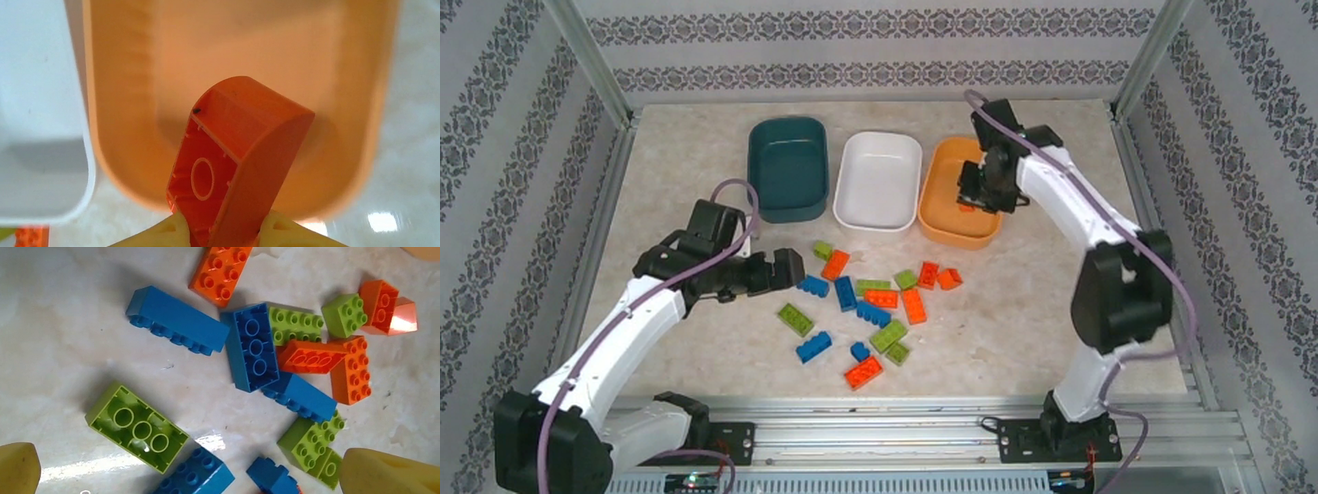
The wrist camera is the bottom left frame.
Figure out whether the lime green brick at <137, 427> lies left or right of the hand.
Pretty sure it's left.
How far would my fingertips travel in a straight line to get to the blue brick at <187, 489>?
That's about 5.3 inches.
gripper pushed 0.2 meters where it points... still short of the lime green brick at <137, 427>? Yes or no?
no
